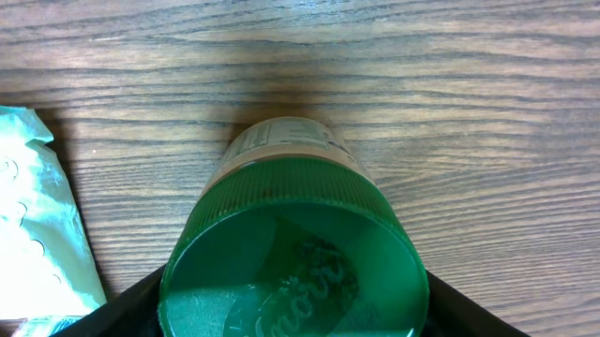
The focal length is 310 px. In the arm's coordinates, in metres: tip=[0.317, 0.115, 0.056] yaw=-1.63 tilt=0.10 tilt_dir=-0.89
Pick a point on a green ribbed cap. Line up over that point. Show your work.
Green ribbed cap: pixel (294, 263)
Going straight down, the gripper lands at: (296, 278)
Offset right in the picture ~ -0.001 m
Offset up in the picture ~ 0.020 m
Picture right, in the arm's axes = (cos(yaw), sin(yaw)) = (cos(-1.63), sin(-1.63)) = (-0.059, -0.998)
Picture up, in the arm's axes = (-sin(yaw), cos(yaw)) = (0.998, -0.059)
Move = offset right * picture right + offset up * picture up = -0.001 * (-0.059, -0.998) + 0.020 * (0.998, -0.059) = (0.020, 0.000) m
New position = tip + move = (0.317, 0.115) + (0.020, 0.000) = (0.337, 0.115) m
Length of the move = sqrt(0.020**2 + 0.000**2) = 0.02000 m
Already lined up (within 0.02 m)? 0.02000 >= 0.02, so no
